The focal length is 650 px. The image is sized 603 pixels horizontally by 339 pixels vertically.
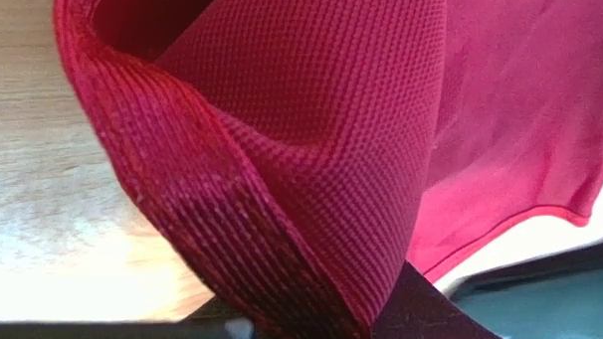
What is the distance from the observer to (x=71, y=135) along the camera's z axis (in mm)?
122

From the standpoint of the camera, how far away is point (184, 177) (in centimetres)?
7.7

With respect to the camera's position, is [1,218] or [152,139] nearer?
[152,139]

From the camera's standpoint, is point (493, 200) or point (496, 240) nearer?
point (493, 200)

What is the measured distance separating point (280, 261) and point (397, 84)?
30 mm

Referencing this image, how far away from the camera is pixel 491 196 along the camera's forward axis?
0.25 m

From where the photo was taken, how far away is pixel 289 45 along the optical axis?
89mm

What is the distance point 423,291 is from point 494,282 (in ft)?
0.30

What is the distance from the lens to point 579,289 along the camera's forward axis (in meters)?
0.17

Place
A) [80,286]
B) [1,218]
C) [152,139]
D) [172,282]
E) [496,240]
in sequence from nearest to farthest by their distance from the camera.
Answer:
[152,139] → [1,218] → [80,286] → [172,282] → [496,240]

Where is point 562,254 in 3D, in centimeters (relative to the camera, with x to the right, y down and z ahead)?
(7.0, 2.3, 17.1)

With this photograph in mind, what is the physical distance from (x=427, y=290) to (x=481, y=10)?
0.11 metres

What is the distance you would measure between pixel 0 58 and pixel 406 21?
6.4 cm

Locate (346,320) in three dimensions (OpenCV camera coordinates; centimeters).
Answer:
(0.5, 1.8, 7.8)

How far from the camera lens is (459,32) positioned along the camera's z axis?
176 mm

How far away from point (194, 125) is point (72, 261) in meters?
0.08

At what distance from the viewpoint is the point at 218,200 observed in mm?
77

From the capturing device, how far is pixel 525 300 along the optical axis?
17.4 cm

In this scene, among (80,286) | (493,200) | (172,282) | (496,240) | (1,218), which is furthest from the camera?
(496,240)

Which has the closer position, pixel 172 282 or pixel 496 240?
pixel 172 282

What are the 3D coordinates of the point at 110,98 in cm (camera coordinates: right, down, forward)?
(-2.3, -0.9, 8.0)

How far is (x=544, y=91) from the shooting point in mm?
224
